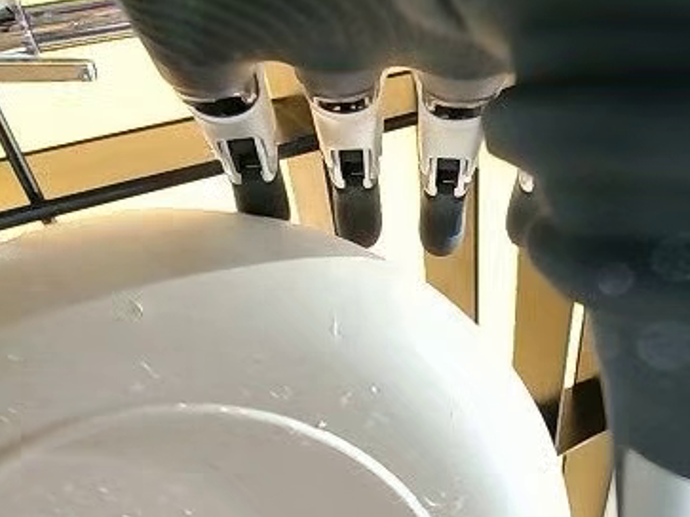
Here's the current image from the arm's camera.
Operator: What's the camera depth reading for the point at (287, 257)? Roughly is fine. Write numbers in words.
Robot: twelve centimetres
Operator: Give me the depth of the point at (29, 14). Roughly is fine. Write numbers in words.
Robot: forty-three centimetres
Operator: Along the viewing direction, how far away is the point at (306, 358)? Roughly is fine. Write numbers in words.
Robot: eleven centimetres
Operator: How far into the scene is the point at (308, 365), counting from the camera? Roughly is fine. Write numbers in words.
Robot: eleven centimetres
